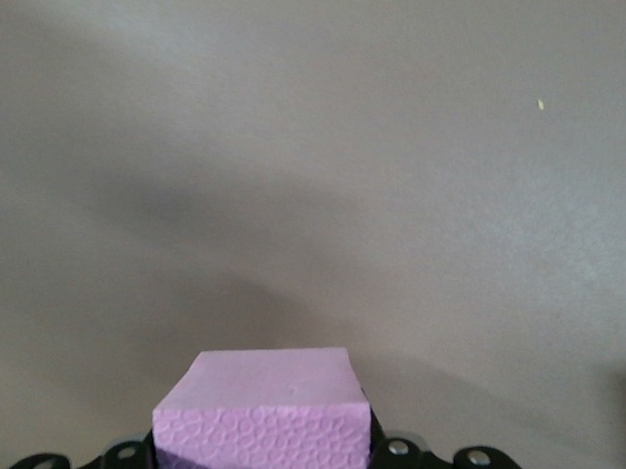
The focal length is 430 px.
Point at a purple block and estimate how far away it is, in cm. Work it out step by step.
Pixel: (261, 429)
Endpoints: (153, 430), (369, 430)
Size in pixels = 369 − 153 = 216 px
True size ≈ 5.7 cm
Depth = focal length × true size ÷ size in pixels = 430 × 5.7 ÷ 216 = 11.3 cm
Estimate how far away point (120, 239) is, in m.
0.26
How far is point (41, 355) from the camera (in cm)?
27.4
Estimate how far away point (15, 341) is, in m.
0.28
